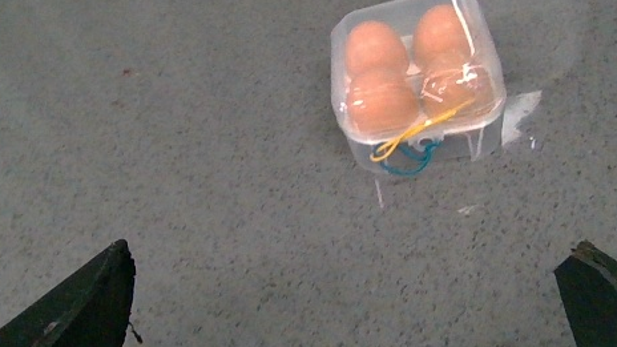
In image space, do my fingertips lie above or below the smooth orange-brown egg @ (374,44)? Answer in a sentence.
In the photo, the fingertips are below the smooth orange-brown egg @ (374,44).
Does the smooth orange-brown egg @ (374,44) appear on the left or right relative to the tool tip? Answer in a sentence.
In this image, the smooth orange-brown egg @ (374,44) sits on the gripper's right.
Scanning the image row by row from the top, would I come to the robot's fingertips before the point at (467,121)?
No.
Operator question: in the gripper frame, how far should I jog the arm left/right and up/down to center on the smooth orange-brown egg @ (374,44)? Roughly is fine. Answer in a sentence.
Aligning the claw with the smooth orange-brown egg @ (374,44) in the gripper's frame takes 4cm right and 4cm down.
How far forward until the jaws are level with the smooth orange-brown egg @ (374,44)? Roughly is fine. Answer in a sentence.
To be level with the smooth orange-brown egg @ (374,44), the gripper must still advance 25cm.
